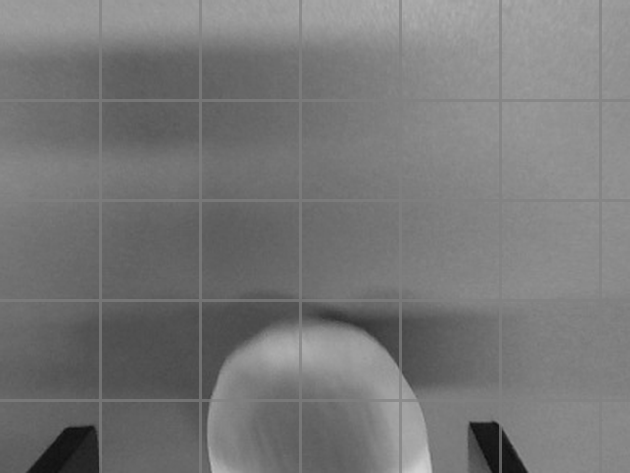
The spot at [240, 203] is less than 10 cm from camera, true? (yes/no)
No.
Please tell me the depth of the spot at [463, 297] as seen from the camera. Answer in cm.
Depth: 18.7 cm.
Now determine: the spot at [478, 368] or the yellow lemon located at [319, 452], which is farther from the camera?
The spot at [478, 368] is further away.
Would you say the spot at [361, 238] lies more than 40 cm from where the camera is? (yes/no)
No.
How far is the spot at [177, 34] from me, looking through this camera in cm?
I'd say 16.7 cm.
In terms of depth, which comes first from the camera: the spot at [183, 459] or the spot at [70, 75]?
The spot at [70, 75] is closer.
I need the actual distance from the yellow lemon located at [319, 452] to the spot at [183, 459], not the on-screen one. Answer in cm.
Roughly 7.2 cm in a straight line.
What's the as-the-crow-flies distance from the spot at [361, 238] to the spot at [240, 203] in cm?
Close to 3.7 cm.
